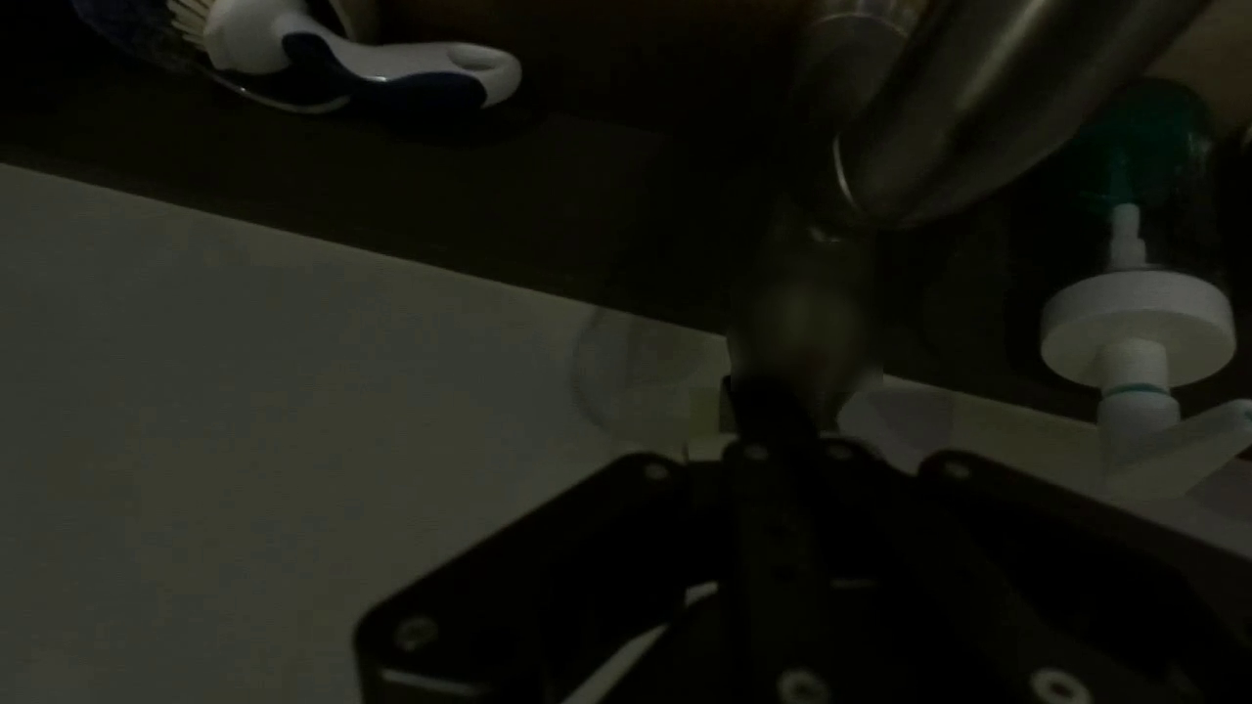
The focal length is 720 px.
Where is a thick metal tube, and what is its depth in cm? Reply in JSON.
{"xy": [1010, 66], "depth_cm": 10.7}
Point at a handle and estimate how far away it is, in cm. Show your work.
Pixel: (436, 74)
Edge pixels: (283, 47), (515, 90)
Size in the image = sqrt((515 - 283)^2 + (90 - 47)^2) = 236 px
Actual size: about 10.9 cm
Depth = focal length * actual size / size in the image = 720 * 10.9 / 236 = 33.3 cm
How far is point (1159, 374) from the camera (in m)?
0.25
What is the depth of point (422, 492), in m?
0.34
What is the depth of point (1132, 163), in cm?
29.8
